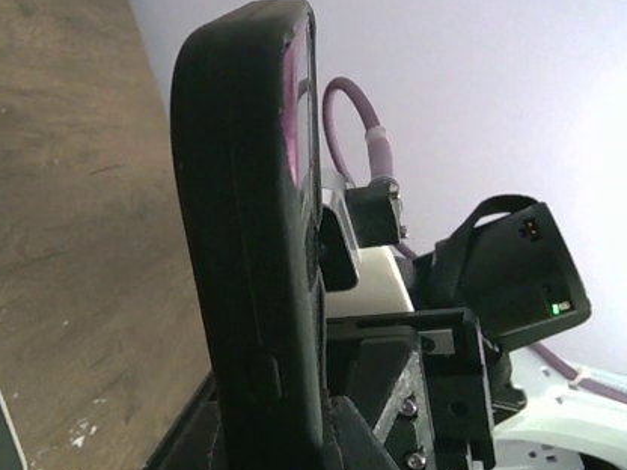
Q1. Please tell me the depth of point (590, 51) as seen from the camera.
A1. around 73 centimeters

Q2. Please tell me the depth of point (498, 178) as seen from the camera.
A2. around 77 centimeters

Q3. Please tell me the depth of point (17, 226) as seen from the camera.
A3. around 41 centimeters

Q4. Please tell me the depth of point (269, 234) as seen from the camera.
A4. around 6 centimeters

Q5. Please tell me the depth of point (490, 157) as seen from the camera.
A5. around 77 centimeters

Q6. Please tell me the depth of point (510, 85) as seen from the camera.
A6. around 75 centimeters

